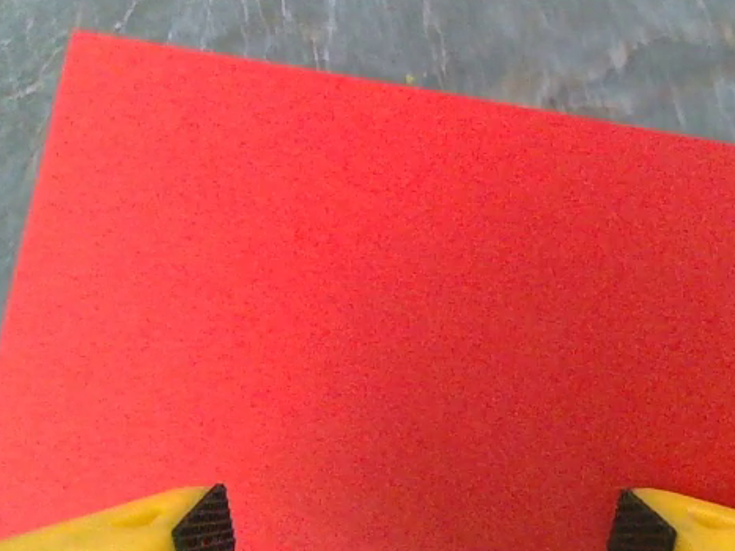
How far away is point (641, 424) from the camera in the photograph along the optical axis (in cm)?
9.0

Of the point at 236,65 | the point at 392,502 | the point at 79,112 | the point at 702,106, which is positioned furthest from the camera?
the point at 79,112

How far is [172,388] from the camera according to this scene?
138 millimetres

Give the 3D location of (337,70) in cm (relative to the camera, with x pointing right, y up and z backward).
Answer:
(-0.6, 4.0, -12.2)

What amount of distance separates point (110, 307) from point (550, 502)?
0.354ft

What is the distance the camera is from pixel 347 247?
0.386 feet

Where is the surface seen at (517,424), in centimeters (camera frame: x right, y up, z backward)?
(2.5, -2.4, -9.9)

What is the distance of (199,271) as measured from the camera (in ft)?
0.45

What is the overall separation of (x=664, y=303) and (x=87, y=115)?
0.455 feet

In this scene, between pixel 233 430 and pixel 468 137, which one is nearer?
pixel 468 137

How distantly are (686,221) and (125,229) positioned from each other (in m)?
0.12

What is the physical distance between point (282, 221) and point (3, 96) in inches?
4.03

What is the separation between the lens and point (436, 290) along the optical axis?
0.353 ft

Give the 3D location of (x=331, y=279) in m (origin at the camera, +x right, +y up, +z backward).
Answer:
(-0.007, -0.001, -0.119)

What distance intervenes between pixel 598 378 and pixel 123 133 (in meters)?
0.12

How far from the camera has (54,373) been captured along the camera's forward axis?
6.19 inches

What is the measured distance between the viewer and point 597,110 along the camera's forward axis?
96 millimetres

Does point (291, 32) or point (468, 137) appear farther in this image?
point (291, 32)

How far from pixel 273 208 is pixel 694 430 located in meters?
0.09

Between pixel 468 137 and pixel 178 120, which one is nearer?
pixel 468 137

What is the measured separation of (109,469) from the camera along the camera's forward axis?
0.480 ft

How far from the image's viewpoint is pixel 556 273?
9.7cm

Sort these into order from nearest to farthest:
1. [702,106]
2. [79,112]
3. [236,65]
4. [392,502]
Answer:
[702,106]
[392,502]
[236,65]
[79,112]
